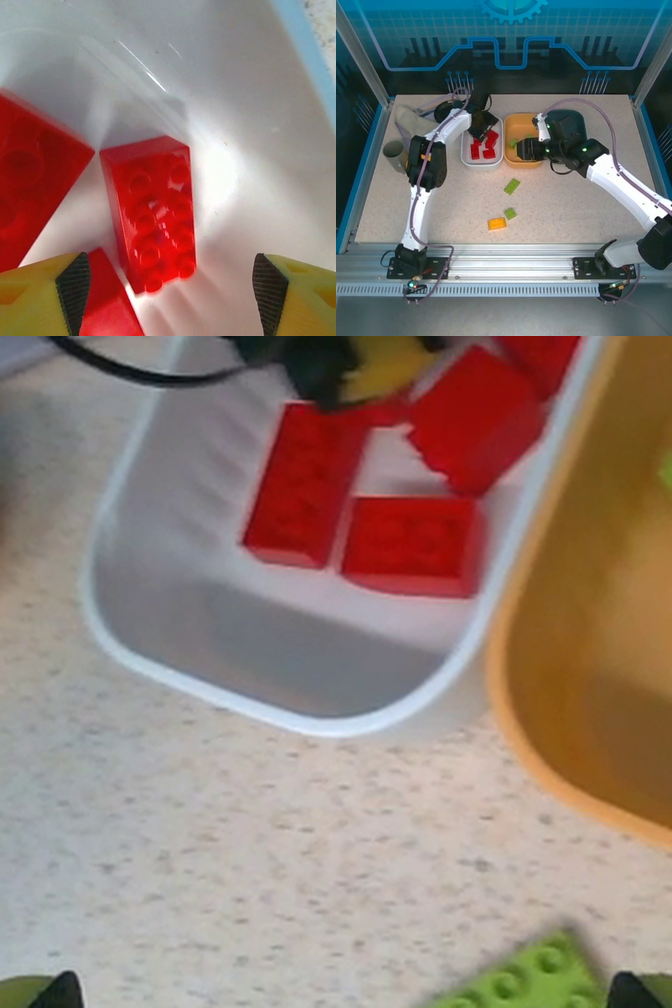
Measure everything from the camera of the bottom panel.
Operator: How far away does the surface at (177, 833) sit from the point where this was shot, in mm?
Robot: 384 mm.
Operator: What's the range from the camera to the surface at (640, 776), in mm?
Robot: 313 mm.
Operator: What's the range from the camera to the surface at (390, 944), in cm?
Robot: 33.5 cm.
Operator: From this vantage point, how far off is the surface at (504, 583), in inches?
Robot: 11.2 in.
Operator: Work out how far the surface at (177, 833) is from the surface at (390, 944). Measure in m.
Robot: 0.100 m.
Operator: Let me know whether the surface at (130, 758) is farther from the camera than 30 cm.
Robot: Yes.
